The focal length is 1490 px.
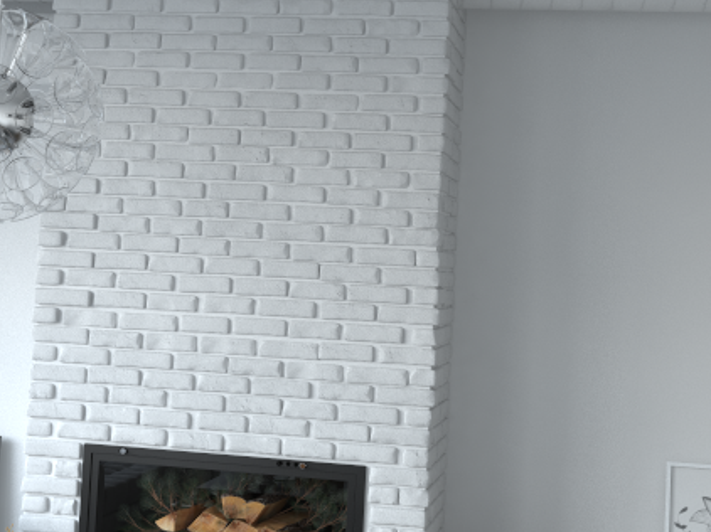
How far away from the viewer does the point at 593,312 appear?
6314mm

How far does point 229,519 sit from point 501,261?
61.5 inches

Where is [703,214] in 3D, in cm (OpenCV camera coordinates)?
(144, -22, 624)

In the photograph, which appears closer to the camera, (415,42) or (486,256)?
(415,42)

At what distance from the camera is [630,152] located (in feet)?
20.6

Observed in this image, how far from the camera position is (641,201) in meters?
6.28

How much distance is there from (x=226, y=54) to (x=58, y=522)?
79.1 inches

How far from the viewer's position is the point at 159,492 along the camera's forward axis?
6.03 m

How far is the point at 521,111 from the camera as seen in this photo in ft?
20.9

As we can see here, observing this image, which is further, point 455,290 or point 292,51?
point 455,290

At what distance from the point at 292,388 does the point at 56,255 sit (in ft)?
3.67

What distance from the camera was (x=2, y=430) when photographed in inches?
266

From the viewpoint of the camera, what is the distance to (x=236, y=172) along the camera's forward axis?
598 centimetres

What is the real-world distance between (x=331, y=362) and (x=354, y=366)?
9 centimetres

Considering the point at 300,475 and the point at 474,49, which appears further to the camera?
the point at 474,49

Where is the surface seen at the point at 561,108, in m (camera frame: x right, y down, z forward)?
(0.88, -0.67, 6.34)

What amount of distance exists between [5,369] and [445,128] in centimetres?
237

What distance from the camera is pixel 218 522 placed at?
5.99 m

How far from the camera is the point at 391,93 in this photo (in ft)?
19.3

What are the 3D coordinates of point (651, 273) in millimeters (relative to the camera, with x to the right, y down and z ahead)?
(1228, 28, 6276)

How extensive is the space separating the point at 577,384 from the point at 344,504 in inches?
44.8
